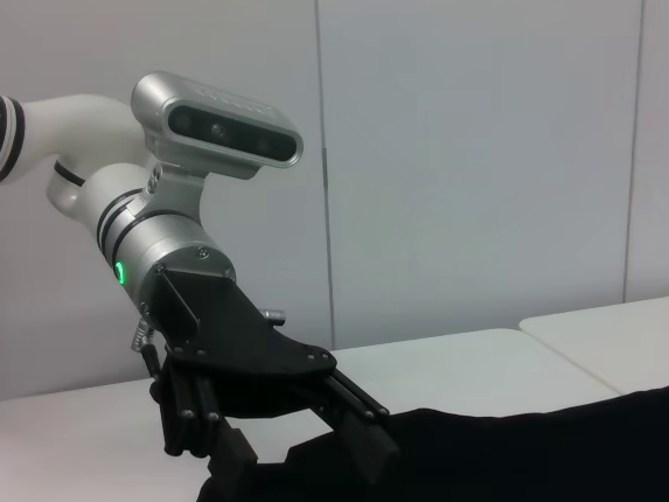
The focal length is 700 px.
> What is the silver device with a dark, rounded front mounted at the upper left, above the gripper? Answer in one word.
Camera
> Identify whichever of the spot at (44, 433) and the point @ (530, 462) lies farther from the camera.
spot at (44, 433)
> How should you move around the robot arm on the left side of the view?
Move slowly and keep clear of it so you don't bump its joints or gripper.
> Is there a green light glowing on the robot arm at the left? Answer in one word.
Yes
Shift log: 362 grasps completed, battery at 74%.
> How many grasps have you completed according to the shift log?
I have completed 362 grasps.
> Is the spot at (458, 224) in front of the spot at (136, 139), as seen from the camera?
no
